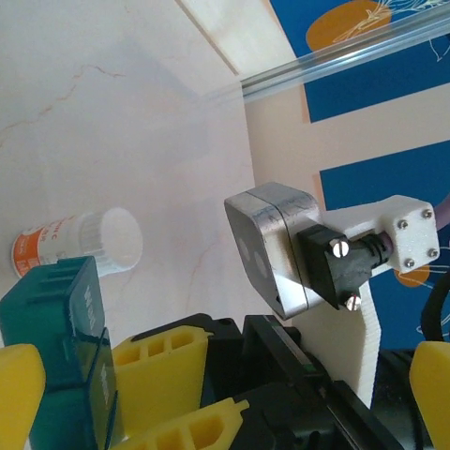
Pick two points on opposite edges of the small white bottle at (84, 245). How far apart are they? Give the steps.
Physical span ≈ 8.8 cm
Edge pixels: (12, 260), (141, 235)
Span in pixels = √((141 - 12)² + (260 - 235)²) = 131 px
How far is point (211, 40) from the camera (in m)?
0.705
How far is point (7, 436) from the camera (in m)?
0.080
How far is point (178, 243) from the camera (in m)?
0.452
